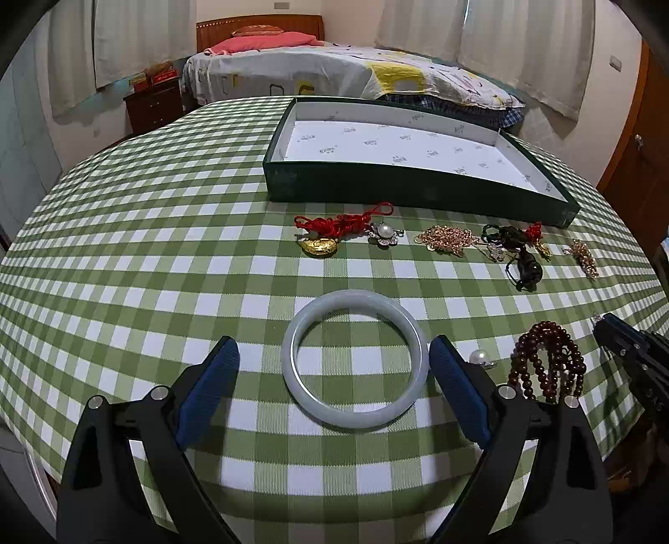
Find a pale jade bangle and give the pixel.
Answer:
(354, 360)

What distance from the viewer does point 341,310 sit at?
13.6cm

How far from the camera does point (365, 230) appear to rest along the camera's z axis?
17.5 cm

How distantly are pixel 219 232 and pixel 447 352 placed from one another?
0.521 ft

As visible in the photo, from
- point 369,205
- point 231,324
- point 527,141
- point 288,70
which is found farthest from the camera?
point 527,141

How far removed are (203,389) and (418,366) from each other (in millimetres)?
93

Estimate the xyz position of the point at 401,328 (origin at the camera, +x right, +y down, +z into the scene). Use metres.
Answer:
(0.034, 0.030, 0.127)

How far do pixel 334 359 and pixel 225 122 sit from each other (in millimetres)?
375

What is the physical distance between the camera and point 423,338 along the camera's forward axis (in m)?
0.12

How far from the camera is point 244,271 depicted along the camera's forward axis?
0.15m

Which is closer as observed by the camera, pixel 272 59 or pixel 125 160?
pixel 125 160

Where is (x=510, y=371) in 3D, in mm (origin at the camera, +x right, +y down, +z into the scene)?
(99, 57, 112)

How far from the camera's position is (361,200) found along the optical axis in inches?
7.57

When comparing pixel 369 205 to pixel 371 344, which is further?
pixel 369 205

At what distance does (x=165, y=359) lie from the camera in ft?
0.35

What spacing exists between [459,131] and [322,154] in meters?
0.24

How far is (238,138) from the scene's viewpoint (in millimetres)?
276

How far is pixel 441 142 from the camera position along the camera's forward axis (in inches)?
11.97
